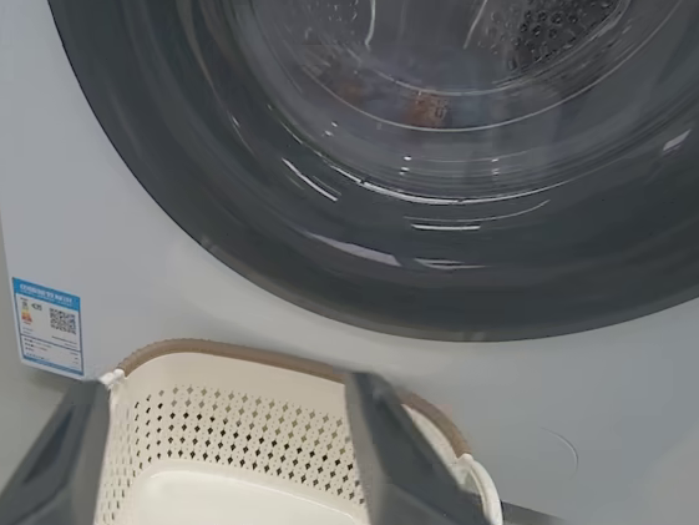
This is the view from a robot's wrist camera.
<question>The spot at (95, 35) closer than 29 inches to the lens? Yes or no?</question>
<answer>Yes.</answer>
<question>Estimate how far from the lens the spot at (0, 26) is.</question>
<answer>Roughly 14 inches.</answer>
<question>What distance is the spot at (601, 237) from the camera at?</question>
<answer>Roughly 16 inches.</answer>
